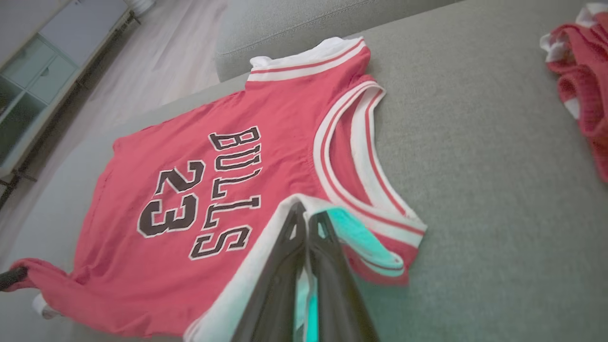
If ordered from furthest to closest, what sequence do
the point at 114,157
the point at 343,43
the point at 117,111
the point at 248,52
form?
the point at 117,111 → the point at 248,52 → the point at 114,157 → the point at 343,43

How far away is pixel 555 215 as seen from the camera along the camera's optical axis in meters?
0.15

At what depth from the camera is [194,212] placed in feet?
0.81

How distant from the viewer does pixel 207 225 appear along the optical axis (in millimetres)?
233

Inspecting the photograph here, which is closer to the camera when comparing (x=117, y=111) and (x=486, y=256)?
(x=486, y=256)

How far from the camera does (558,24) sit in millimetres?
210

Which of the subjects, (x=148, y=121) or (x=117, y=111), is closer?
(x=148, y=121)

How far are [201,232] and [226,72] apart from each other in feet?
1.53

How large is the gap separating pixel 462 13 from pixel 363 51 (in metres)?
0.14

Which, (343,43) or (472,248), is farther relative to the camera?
(343,43)

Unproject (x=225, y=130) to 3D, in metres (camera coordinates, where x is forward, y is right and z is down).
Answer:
(0.287, -0.097, -0.073)

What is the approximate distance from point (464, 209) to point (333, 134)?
0.400ft

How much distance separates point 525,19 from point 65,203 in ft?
2.28

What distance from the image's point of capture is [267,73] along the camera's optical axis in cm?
30.2

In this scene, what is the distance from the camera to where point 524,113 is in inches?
7.13

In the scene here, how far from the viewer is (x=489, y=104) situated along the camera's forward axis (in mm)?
194

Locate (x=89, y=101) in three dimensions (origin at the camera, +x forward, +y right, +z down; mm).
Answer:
(1836, -1755, -718)

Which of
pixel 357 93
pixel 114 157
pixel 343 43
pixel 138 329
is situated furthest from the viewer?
pixel 114 157

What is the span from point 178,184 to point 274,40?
0.39 metres

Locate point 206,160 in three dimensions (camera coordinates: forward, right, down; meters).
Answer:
(0.275, -0.115, -0.035)

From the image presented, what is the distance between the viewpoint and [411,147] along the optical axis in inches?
7.84

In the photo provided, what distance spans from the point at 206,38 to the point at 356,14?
1.48 m

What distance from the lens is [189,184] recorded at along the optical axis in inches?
10.55
